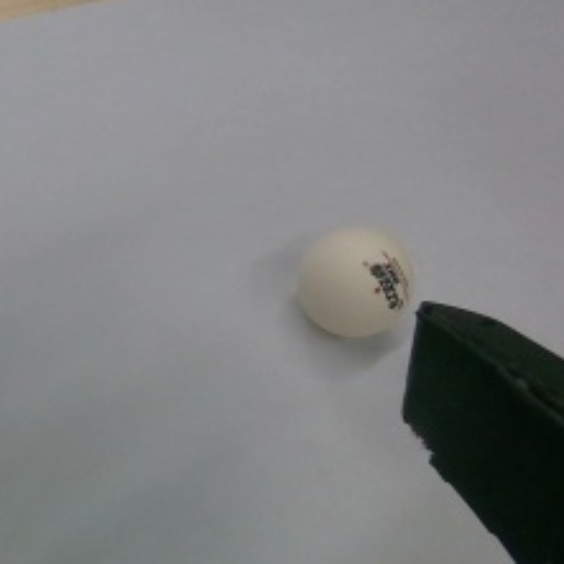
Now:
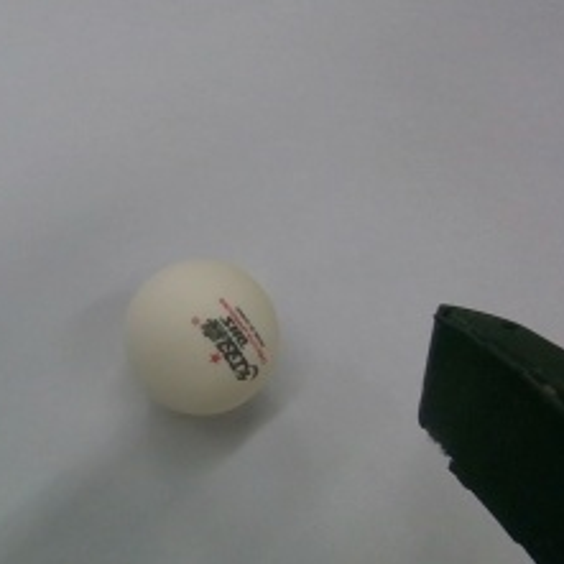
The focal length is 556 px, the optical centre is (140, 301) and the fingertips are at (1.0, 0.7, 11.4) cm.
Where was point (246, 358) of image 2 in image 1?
[397, 293]
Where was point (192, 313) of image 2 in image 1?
[363, 259]
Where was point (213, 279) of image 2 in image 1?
[375, 238]
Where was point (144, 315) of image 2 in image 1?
[315, 262]
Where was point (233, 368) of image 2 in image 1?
[388, 299]
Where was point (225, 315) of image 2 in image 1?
[386, 261]
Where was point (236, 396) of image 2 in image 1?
[381, 323]
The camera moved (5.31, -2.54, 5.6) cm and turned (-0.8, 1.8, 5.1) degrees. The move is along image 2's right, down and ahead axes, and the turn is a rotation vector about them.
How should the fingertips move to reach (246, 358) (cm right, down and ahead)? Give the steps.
In image 1: (397, 293)
Lens distortion: small
Corrected for the turn = (397, 293) rotated by (0.8, -1.8, -5.1) degrees = (374, 264)
Parallax in x = 374 − 246 = 128 px
Pixels from centre = 374 − 140 = 234 px
Depth = (focal length × move right − pixels from centre × move ahead) / parallax = (556 × 5.31 − 234 × 5.6) / 128 = (2952.36 − 1310.4) / 128 = 1641.96 / 128 = 12.8 cm
Right of the camera = (x − centre x) × depth / focal length = (246 − 140) × 12.8 / 556 = 2.4 cm
Down from the camera = (y − centre y) × depth / focal length = (358 − 301) × 12.8 / 556 = 1.3 cm
Offset = (right, down, depth) − fingertips = (2.4, 1.3, 12.8) − (1.0, 0.7, 11.4) = (1.4, 0.6, 1.4) cm
Between the fingers? maybe
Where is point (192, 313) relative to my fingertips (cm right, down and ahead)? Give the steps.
In image 1: (363, 259)
Lens distortion: small
Corrected for the turn = (363, 259) rotated by (0.8, -1.8, -5.1) degrees = (338, 233)
Parallax in x = 338 − 192 = 146 px
Pixels from centre = 338 − 140 = 198 px
Depth = (focal length × move right − pixels from centre × move ahead) / parallax = (556 × 5.31 − 198 × 5.6) / 146 = (2952.36 − 1108.8) / 146 = 1843.56 / 146 = 12.6 cm
Right of the camera = (x − centre x) × depth / focal length = (192 − 140) × 12.6 / 556 = 1.2 cm
Down from the camera = (y − centre y) × depth / focal length = (313 − 301) × 12.6 / 556 = 0.3 cm
Offset = (right, down, depth) − fingertips = (1.2, 0.3, 12.6) − (1.0, 0.7, 11.4) = (0.2, -0.4, 1.2) cm
Between the fingers? maybe
